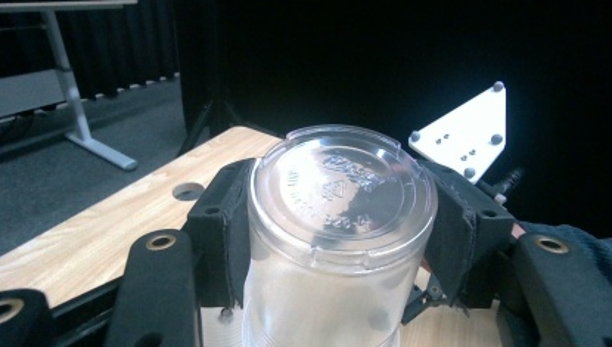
The point at (x=101, y=52) lies at roughly 77.0 inches from the camera.
The scene depth at the top cup at (x=339, y=197) is 3.5 inches.
Going straight from the top cup at (x=339, y=197) to the point at (x=403, y=93) covers 40.8 inches.
Measured from the camera, the farther of the point at (x=403, y=93) and the point at (x=425, y=214) is the point at (x=403, y=93).
Looking at the point at (x=351, y=55) and the point at (x=388, y=307), the camera sits closer to the point at (x=388, y=307).
